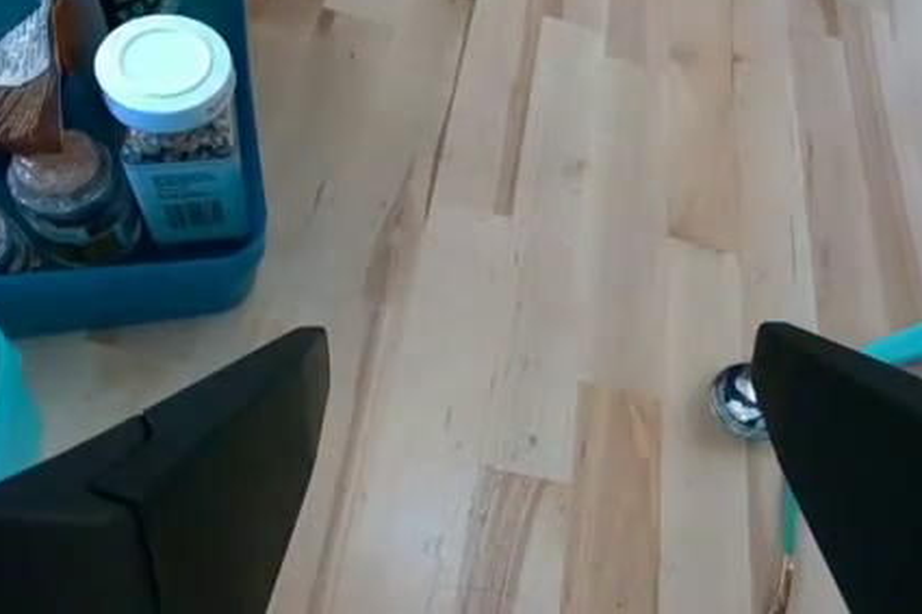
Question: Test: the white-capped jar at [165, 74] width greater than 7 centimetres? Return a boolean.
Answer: False

